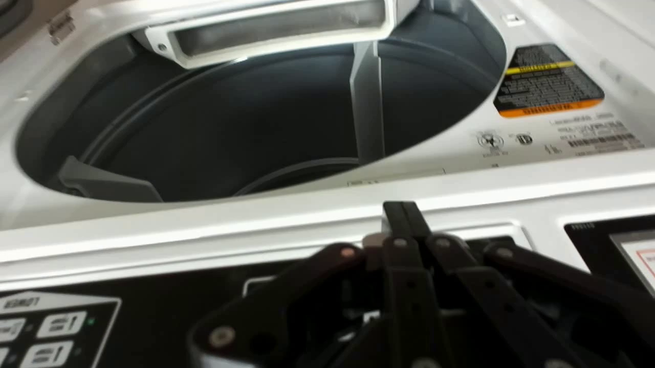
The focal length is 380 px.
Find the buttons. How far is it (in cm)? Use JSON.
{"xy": [62, 325], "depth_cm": 19.0}
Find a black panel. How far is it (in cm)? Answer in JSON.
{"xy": [174, 301], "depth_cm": 19.2}
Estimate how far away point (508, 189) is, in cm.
21.3
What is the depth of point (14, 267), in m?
0.223
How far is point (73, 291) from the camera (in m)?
0.204
